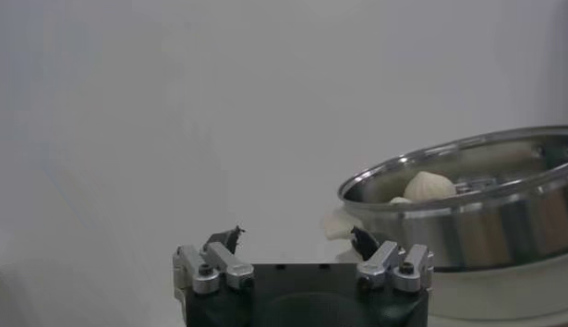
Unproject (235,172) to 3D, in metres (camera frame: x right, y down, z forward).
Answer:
(-0.107, 0.019, 0.666)

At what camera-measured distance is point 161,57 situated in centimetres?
62.0

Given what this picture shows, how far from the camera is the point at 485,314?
299 mm

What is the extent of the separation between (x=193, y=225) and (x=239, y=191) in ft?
0.406

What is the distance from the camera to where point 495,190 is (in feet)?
0.883

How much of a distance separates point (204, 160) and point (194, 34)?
0.263 meters

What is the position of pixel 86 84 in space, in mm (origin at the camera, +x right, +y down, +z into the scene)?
(-394, -157, 597)

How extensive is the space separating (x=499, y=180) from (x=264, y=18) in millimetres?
537

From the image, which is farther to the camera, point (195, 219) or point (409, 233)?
point (195, 219)

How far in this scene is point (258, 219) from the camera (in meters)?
0.683

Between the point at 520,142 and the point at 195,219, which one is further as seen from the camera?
the point at 195,219

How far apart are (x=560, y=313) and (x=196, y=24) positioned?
2.313ft

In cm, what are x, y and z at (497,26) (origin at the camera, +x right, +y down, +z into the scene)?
(51.1, -32.8, 72.5)

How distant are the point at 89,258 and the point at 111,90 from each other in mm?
349

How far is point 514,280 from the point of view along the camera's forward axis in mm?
279

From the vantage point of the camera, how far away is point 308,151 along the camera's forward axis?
690 millimetres

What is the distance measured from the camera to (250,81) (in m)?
0.658

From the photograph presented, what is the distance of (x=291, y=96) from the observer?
0.674 meters

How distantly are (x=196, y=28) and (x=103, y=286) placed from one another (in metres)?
0.576

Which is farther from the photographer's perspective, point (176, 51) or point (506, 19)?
point (506, 19)

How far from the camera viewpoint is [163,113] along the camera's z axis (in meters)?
0.630

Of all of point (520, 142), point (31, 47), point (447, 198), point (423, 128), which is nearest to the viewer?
point (447, 198)

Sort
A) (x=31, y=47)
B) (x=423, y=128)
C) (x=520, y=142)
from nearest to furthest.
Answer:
(x=520, y=142), (x=31, y=47), (x=423, y=128)
